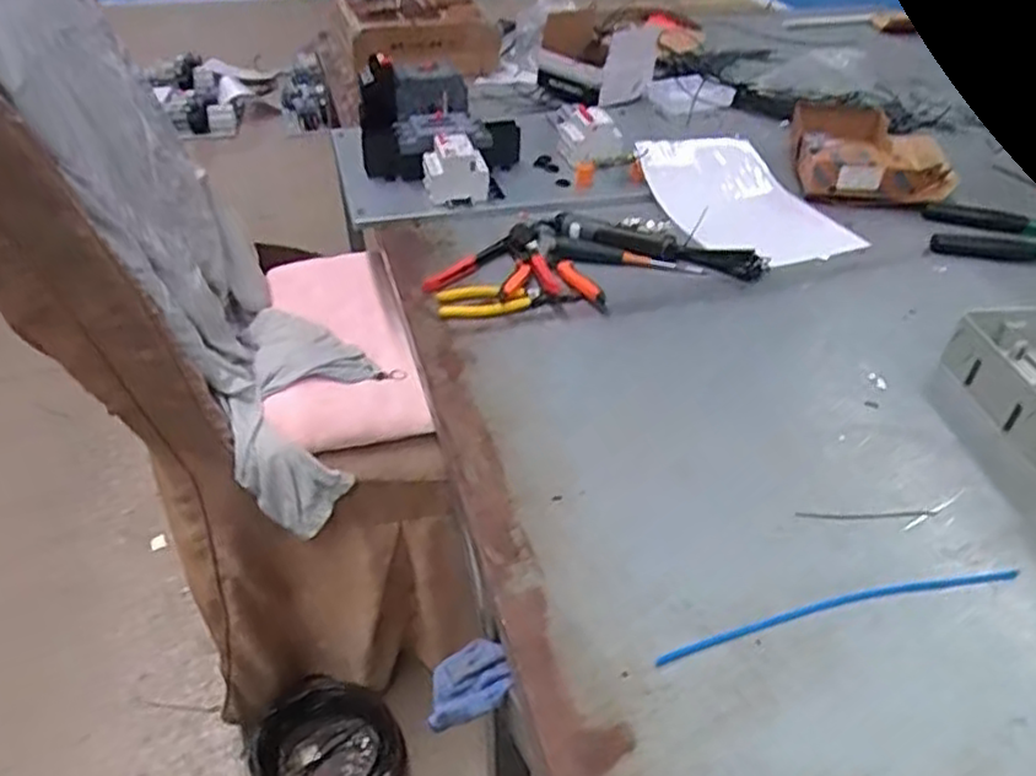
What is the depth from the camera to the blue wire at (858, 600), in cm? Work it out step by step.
Edge pixels: (656, 658), (1018, 570)
Physical size across the line of sight ≈ 27.4 cm
Apparent size = √((1018 - 656)² + (658 - 570)²) = 373 px
Focal length ≈ 770 px
Depth = focal length × physical size / apparent size = 770 × 27.4 / 373 = 56.6 cm
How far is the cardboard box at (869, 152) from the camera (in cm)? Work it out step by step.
Edge pixels: (792, 162), (957, 175)
Physical size across the line of sight ≈ 25.0 cm
Apparent size = √((957 - 792)² + (175 - 162)²) = 166 px
Depth = focal length × physical size / apparent size = 770 × 25.0 / 166 = 116.0 cm
